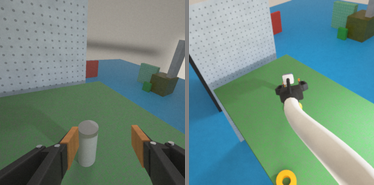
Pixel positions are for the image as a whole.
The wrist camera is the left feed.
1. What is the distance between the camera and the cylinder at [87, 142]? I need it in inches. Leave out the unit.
7.4
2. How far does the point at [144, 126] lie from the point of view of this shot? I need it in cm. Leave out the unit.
31.6
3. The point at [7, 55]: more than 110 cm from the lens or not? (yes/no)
no
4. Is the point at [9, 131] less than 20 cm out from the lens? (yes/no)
no
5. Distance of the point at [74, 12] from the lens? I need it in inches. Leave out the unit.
22.7
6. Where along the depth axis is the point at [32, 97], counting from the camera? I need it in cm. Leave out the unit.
42.7
